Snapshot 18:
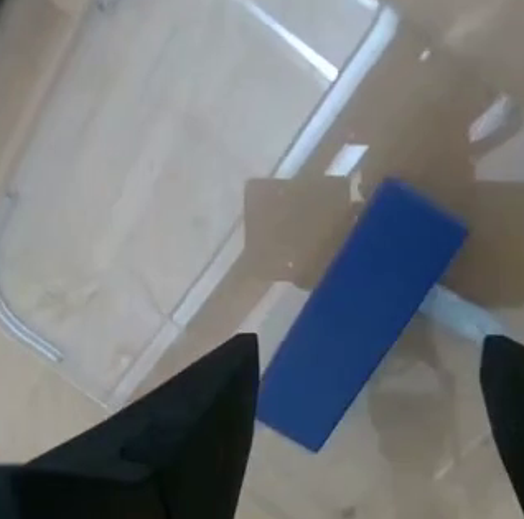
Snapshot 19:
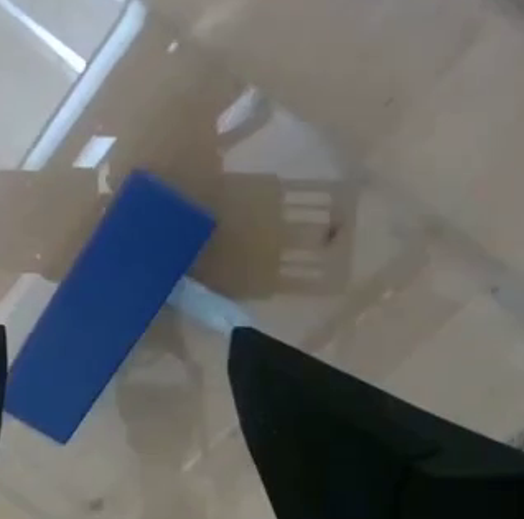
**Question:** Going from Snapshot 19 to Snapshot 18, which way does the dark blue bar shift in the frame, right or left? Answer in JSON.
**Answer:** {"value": "right"}

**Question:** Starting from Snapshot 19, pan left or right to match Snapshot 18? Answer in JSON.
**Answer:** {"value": "left"}

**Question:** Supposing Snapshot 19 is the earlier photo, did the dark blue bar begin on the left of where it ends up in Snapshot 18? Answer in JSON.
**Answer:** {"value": "yes"}

